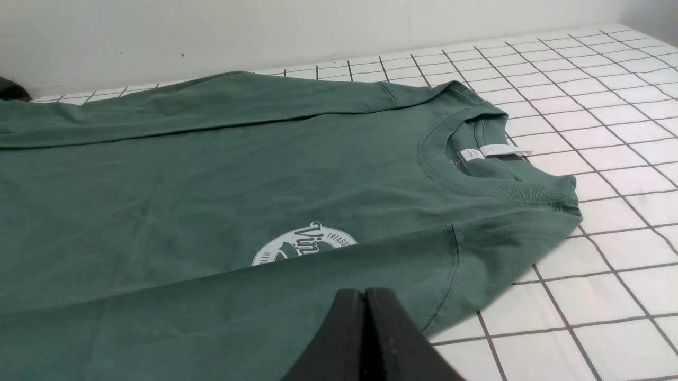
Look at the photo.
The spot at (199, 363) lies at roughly 289 mm from the camera.
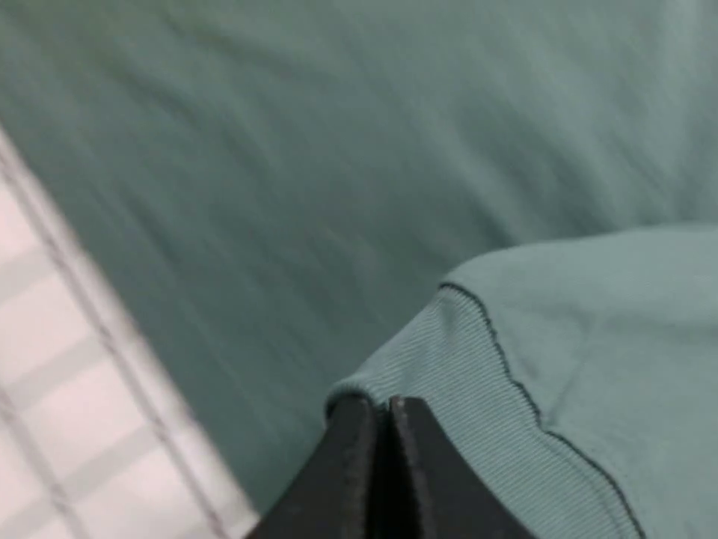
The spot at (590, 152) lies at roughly 288 mm from the camera.
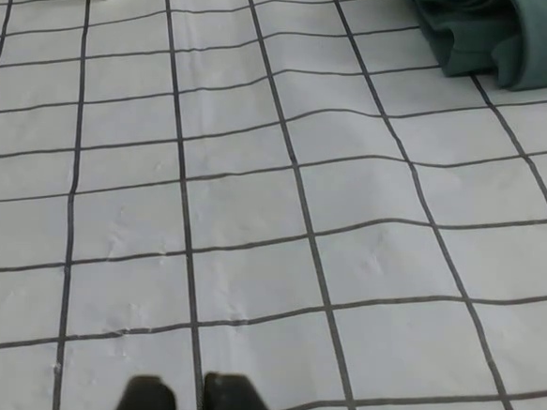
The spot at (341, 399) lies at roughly 277 mm from the camera.
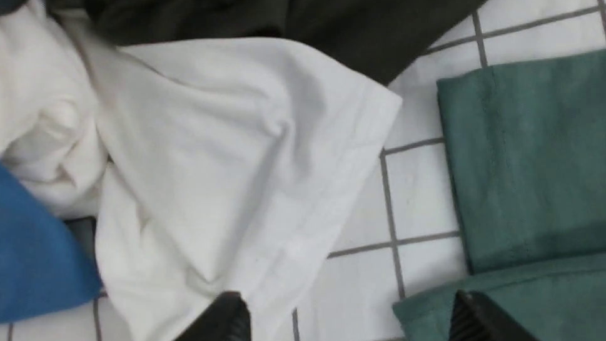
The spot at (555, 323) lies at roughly 211 mm from the camera.
